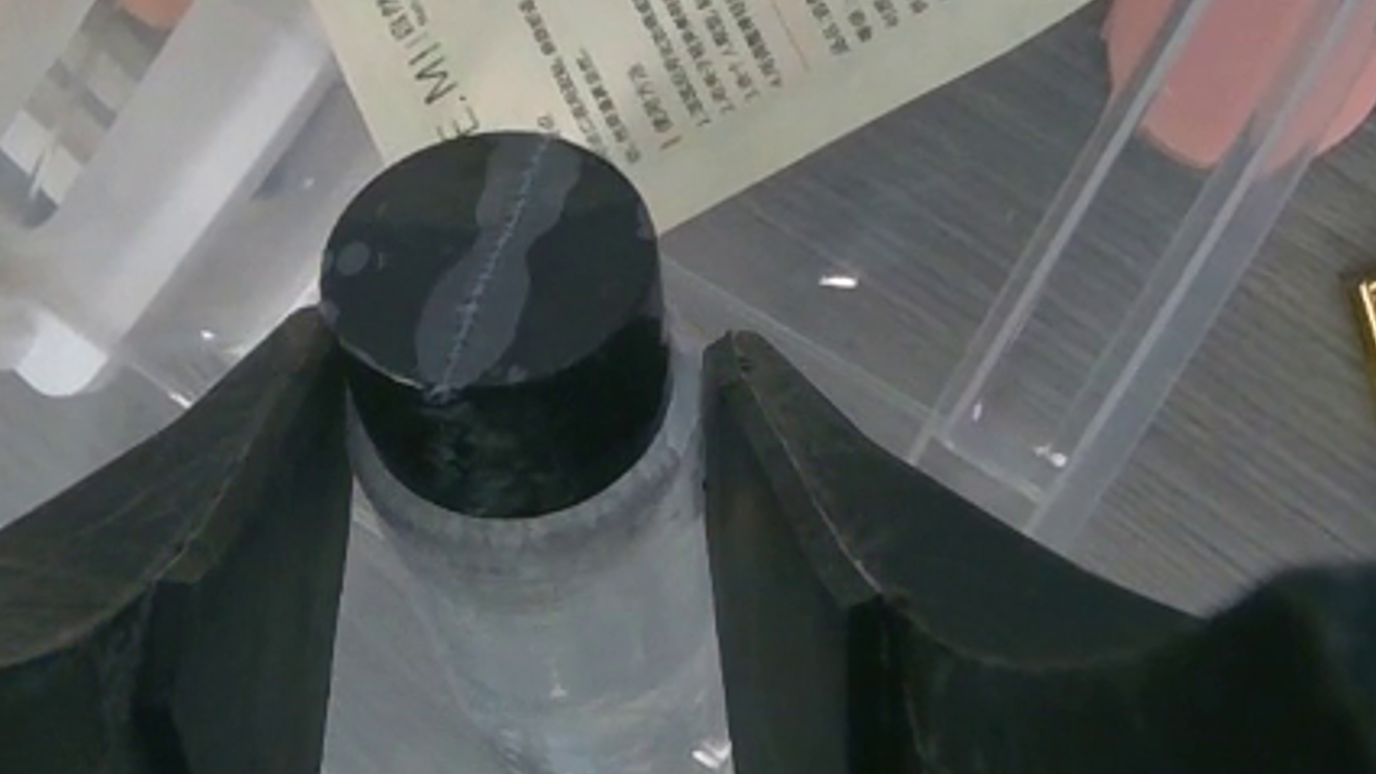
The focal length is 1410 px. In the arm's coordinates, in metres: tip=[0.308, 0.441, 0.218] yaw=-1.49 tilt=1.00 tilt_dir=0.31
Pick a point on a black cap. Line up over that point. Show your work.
Black cap: pixel (490, 254)
Where the gripper would land: (822, 334)
Gap right in the image ≈ 0.007 m (measured in the arm's xy plane; from this camera angle, the point appears left of the landing spot)
Gap up in the image ≈ 0.009 m
Image right, in the arm's axes = (cos(yaw), sin(yaw)) = (cos(-1.49), sin(-1.49)) = (0.081, -0.997)
Image up, in the arm's axes = (-sin(yaw), cos(yaw)) = (0.997, 0.081)
Move = gap right × image right + gap up × image up = 0.007 × (0.081, -0.997) + 0.009 × (0.997, 0.081) = (0.010, -0.006) m
Goal = tip + move = (0.308, 0.441) + (0.010, -0.006) = (0.318, 0.435) m
Length of the move = √(0.010² + (-0.006)²) = 0.012 m
Lined up to begin with (within 0.02 m)? 0.012 < 0.02, so yes
